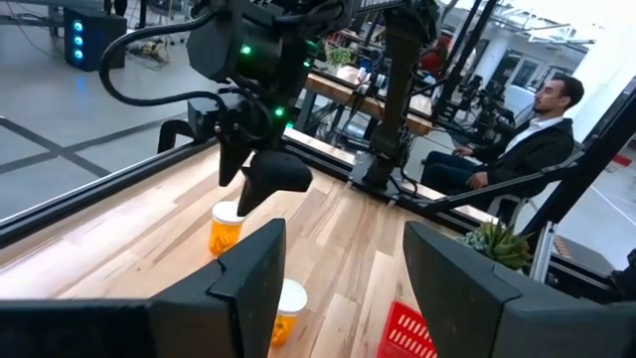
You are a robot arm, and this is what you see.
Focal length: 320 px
The side offset from the fingertips to the red basket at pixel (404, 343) works out to 9.2 centimetres to the right.
The arm brings its fingertips to the white cap at pixel (292, 302) by translating the gripper 4.0 centimetres to the left, 18.2 centimetres down and 18.0 centimetres forward.
Seen from the wrist camera, the red basket sits off the gripper axis vertically, at 26.2 centimetres down.
